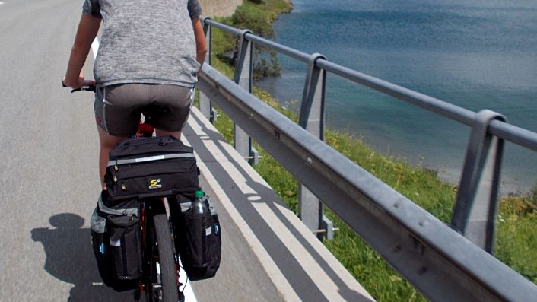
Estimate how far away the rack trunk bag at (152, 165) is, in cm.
293.6
